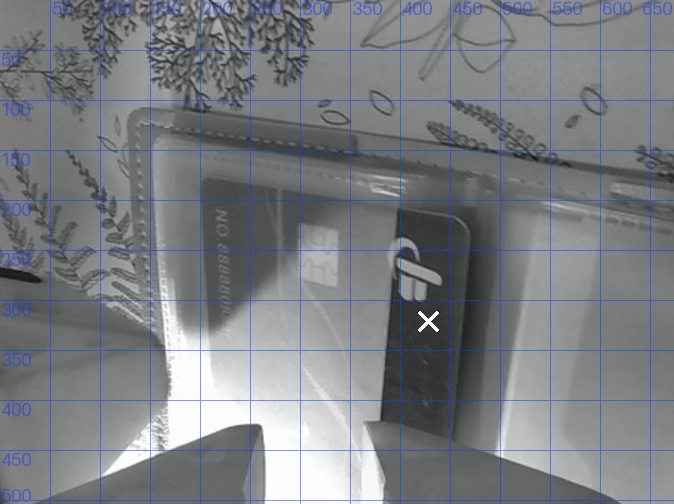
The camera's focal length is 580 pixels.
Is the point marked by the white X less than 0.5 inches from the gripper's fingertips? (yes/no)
no

